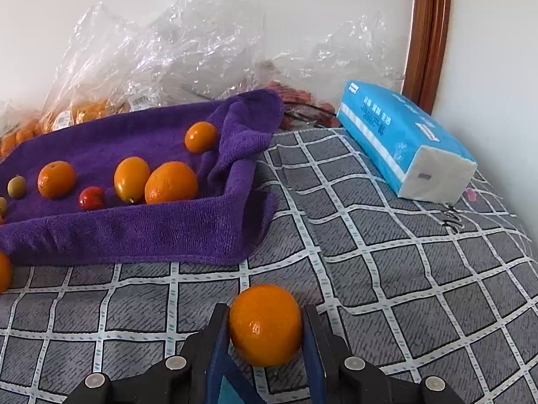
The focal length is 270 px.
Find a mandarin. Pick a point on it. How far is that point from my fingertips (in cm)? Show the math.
Where the fingertips would meet: at (267, 318), depth: about 12.9 cm
Mandarin: at (264, 324), depth: about 10.2 cm
Ahead = object depth - fingertip depth = 10.2 - 12.9 = -2.7 cm
Right of the fingertips: about -0.1 cm
Down from the fingertips: about -0.5 cm
Total distance = sqrt(ahead^2 + right^2 + down^2) = sqrt((-2.7)^2 + (-0.1)^2 + (-0.5)^2) = 2.7 cm
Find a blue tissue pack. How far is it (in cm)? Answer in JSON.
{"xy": [392, 141], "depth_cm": 20.4}
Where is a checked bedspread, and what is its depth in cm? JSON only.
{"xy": [413, 277], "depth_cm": 15.2}
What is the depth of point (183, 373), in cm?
7.3
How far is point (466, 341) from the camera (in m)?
0.119
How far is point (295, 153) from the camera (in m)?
0.262
